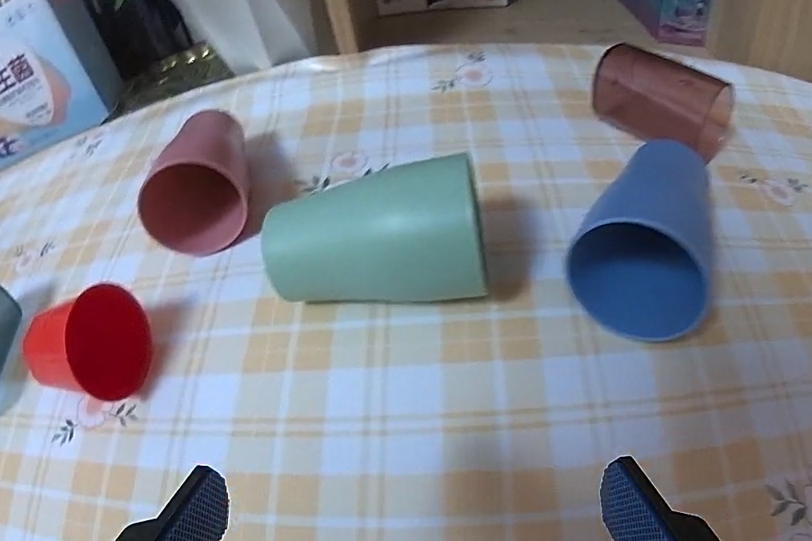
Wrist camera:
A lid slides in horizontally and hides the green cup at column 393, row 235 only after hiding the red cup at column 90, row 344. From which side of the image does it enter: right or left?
left

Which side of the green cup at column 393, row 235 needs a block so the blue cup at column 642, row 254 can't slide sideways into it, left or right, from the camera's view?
right

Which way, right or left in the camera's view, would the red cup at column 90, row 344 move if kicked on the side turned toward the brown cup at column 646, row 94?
left

